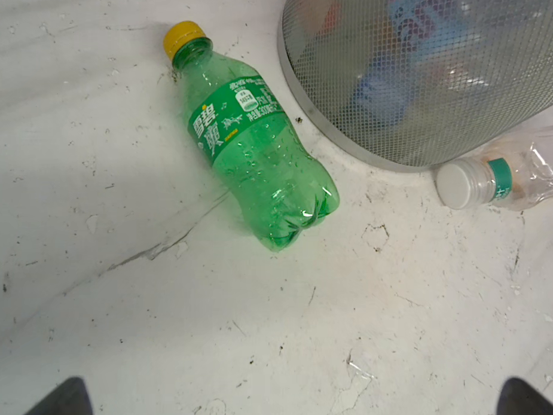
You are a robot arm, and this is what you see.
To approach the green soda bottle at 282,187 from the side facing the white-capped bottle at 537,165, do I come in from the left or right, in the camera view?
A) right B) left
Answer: A
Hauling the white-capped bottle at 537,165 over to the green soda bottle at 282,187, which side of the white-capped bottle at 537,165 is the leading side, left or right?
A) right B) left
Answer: B
